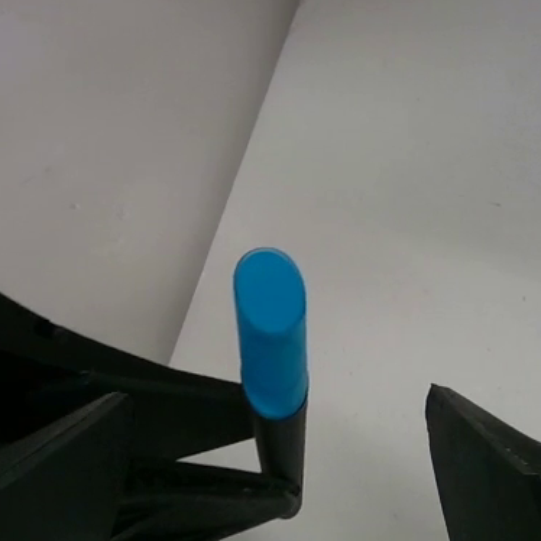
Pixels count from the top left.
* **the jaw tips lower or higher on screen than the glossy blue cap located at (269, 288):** lower
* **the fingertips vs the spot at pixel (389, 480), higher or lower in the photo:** higher
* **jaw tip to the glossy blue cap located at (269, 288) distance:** 4 centimeters
